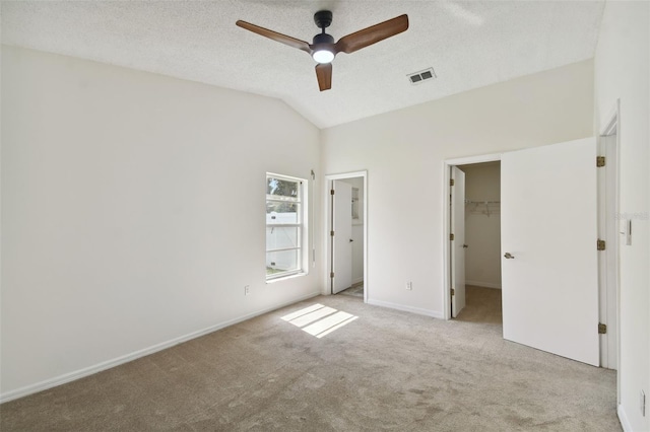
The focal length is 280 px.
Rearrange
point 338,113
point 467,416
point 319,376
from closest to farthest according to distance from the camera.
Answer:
1. point 467,416
2. point 319,376
3. point 338,113

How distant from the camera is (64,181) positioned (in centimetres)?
239

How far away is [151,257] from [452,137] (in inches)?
152

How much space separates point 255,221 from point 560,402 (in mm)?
3529

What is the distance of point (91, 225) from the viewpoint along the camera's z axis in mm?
2527

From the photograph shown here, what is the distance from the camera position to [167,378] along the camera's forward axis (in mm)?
2439

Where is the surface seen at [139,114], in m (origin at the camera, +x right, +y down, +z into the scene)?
(-1.84, -1.02, 2.83)

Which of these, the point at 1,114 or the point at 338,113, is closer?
the point at 1,114

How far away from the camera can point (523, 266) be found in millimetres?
3070

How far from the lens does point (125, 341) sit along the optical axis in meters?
2.73

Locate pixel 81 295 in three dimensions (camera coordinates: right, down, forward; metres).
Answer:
(-2.12, 0.69, 2.48)

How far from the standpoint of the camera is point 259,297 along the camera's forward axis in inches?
158

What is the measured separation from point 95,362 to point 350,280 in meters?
4.02

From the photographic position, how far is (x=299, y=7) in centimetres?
228

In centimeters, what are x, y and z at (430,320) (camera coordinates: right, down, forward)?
(139, 139, 377)

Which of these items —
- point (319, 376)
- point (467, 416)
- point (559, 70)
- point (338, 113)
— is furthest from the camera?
point (338, 113)

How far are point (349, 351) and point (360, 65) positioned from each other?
10.3ft

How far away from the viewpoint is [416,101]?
401cm

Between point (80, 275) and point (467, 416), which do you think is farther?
point (80, 275)

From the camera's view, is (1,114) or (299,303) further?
(299,303)

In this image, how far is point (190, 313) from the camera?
324cm

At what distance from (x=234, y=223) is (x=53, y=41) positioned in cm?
228

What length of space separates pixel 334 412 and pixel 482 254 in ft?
16.4
